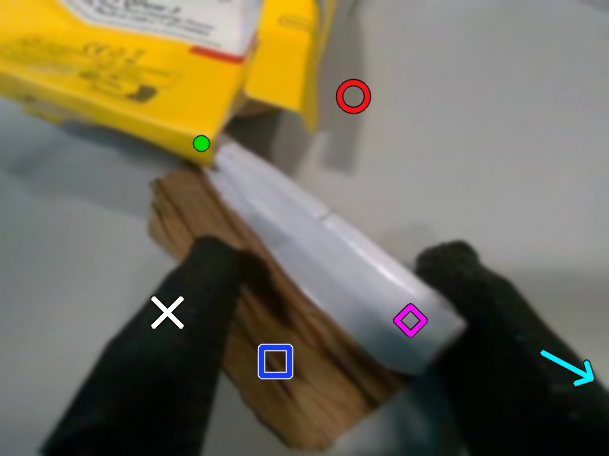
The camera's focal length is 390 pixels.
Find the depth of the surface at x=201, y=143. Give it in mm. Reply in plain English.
Roughly 96 millimetres from the viewpoint.
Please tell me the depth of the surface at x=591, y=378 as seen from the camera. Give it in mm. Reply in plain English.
Somewhere near 60 millimetres.
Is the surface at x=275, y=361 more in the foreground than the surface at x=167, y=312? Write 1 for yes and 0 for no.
0
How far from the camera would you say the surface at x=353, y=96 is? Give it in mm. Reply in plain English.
130 millimetres.
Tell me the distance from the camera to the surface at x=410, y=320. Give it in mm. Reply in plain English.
The camera is 74 millimetres from the surface at x=410, y=320.
